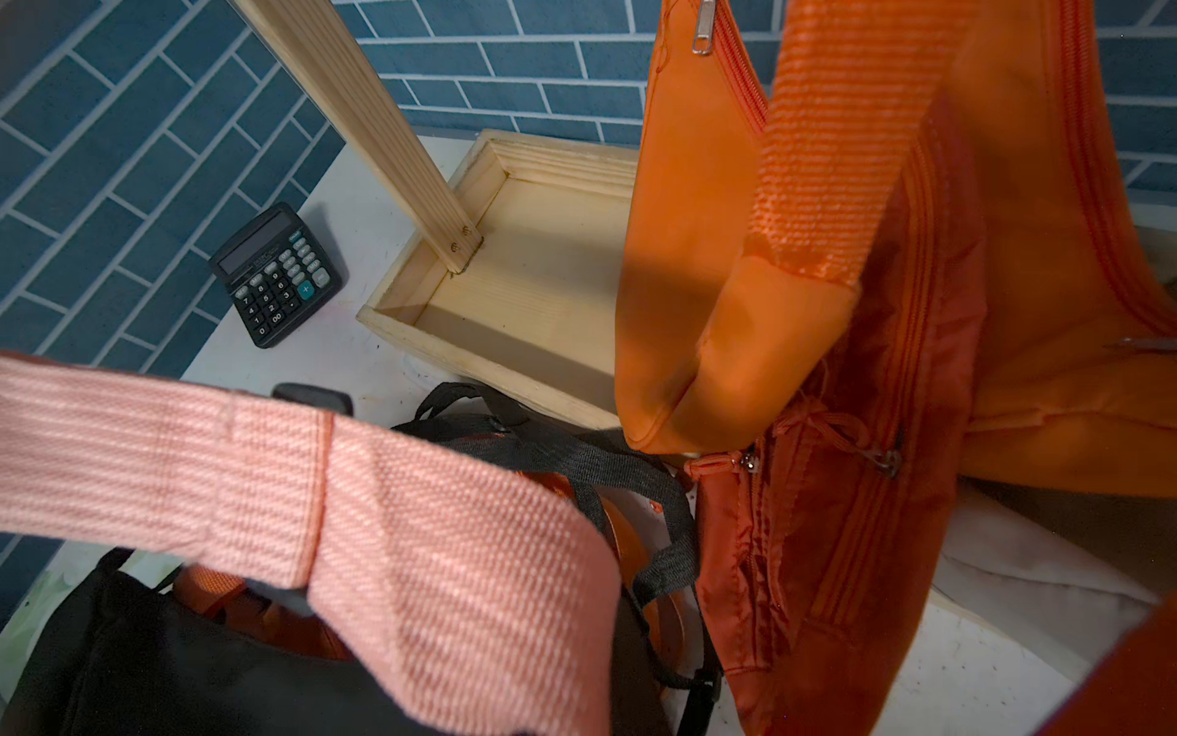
Ignore everything else; how wide is the black calculator? Tell me briefly.

Roughly 11.8 centimetres.

